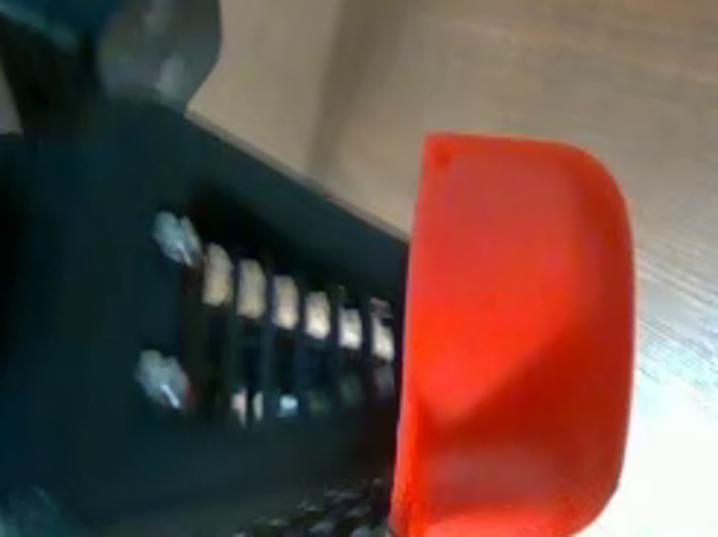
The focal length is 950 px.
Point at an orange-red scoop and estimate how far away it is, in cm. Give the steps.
Location: (518, 287)
Edge pixels: (406, 338), (631, 351)
Span in the image = √((631 - 406)² + (351 - 338)²) = 225 px
Real span ≈ 2.3 cm
Distance from the camera = focal length × real span / span in the image = 950 × 2.3 / 225 = 9.7 cm
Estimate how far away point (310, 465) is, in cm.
12.2
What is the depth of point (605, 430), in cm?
9.6
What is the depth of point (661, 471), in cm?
30.7
